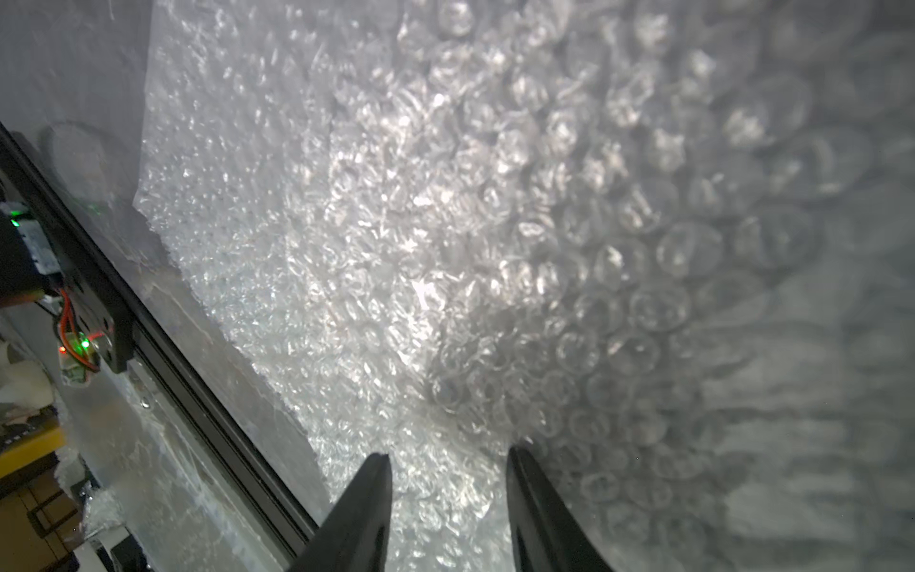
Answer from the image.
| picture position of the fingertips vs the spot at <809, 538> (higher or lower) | Higher. |
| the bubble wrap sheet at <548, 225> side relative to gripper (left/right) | Right. |
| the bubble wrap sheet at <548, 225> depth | 7.3 cm. |
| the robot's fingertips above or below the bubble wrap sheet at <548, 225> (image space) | Below. |
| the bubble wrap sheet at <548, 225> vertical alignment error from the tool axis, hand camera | 6.7 cm up. |
